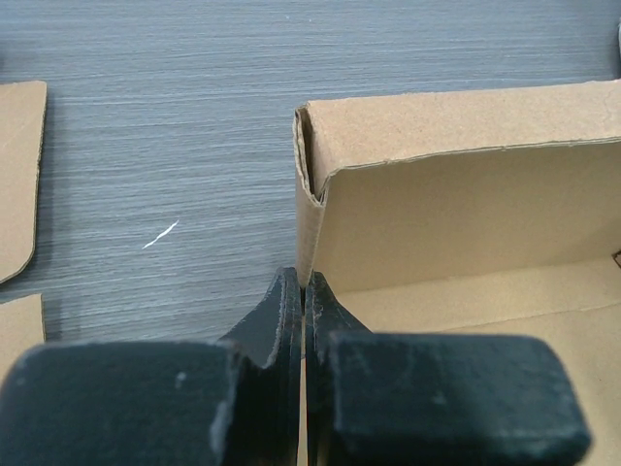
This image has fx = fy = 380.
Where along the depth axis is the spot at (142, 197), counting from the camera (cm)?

roughly 23.5 centimeters

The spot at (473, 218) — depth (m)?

roughly 0.160 meters

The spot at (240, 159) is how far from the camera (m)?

roughly 0.257 meters

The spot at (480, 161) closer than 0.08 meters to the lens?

no

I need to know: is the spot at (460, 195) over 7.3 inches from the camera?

no

